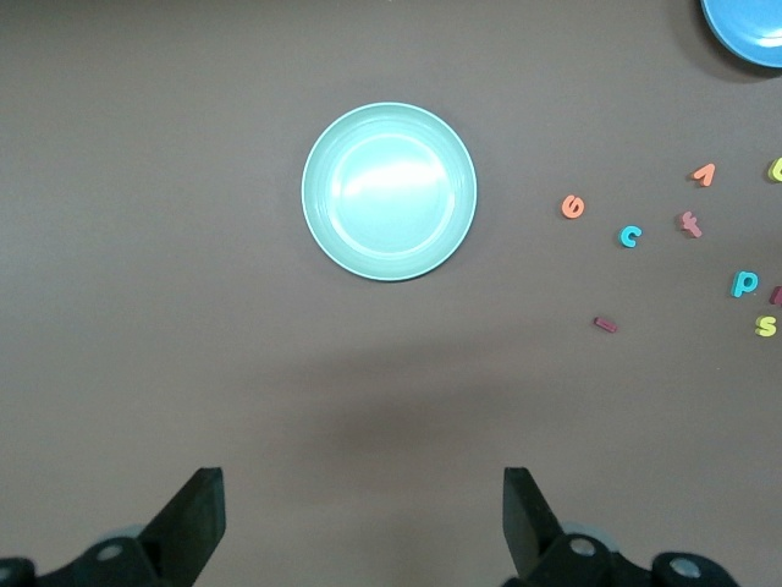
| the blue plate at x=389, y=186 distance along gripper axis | 16 inches |
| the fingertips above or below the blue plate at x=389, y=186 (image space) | below |
